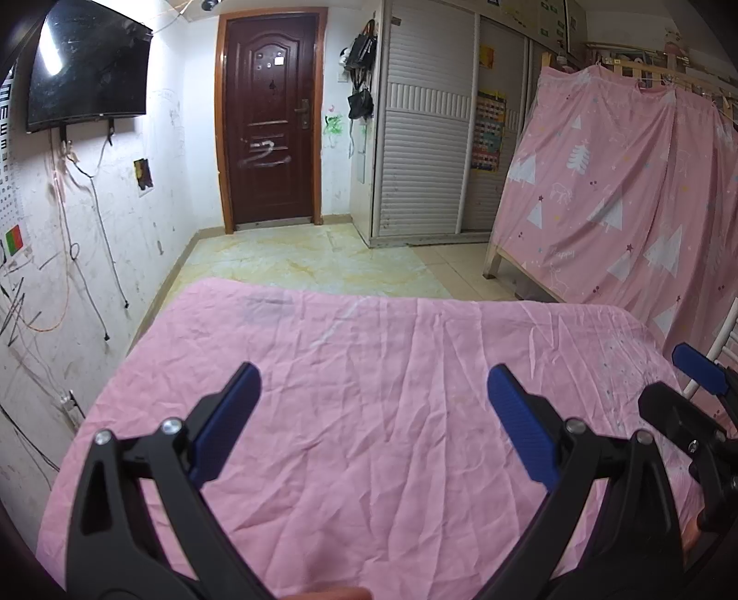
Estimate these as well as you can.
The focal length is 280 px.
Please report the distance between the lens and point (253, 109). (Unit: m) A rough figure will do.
1.8
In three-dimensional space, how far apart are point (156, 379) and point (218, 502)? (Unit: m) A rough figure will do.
0.1
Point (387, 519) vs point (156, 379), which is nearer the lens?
point (387, 519)
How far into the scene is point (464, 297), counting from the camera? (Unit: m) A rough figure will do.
1.7
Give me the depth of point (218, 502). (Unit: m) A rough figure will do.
0.1
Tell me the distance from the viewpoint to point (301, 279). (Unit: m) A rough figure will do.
1.7
